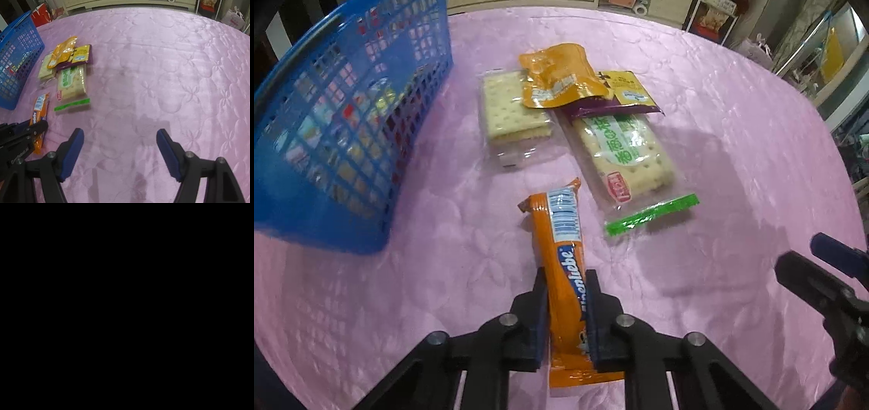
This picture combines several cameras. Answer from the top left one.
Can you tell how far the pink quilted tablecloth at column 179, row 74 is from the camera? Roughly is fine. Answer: 0.19 m
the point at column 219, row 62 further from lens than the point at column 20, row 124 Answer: yes
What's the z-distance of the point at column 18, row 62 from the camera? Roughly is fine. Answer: 0.19 m
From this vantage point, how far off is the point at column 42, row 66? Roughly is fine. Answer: 0.22 m
